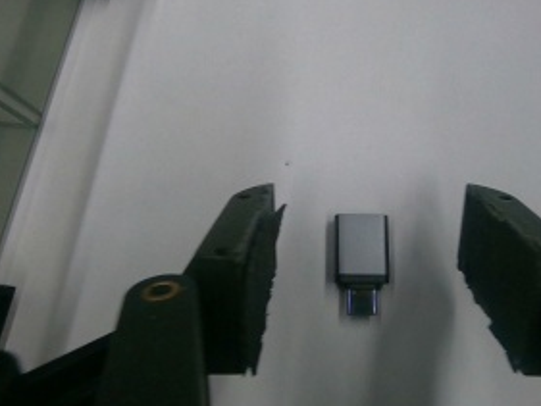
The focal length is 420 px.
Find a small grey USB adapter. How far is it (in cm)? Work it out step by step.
Pixel: (362, 243)
Endpoints: (361, 214), (361, 314)
Apparent span = 314 - 214 = 100 px
True span ≈ 2.6 cm
Depth = focal length · true span / apparent span = 420 · 2.6 / 100 = 10.9 cm
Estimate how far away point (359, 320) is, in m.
0.11
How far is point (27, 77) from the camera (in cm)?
11.3
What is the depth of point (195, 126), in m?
0.13
